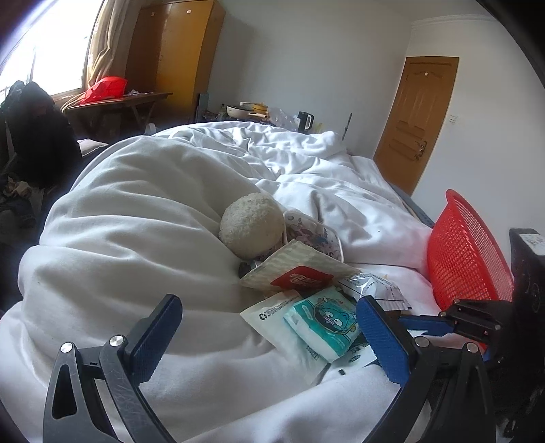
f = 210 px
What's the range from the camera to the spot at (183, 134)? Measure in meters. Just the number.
0.59

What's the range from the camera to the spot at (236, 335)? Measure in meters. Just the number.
0.15

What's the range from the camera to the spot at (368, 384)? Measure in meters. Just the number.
0.09

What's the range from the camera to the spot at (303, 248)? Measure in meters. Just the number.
0.17

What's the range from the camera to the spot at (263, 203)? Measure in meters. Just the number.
0.23

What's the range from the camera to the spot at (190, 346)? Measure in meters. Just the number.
0.12

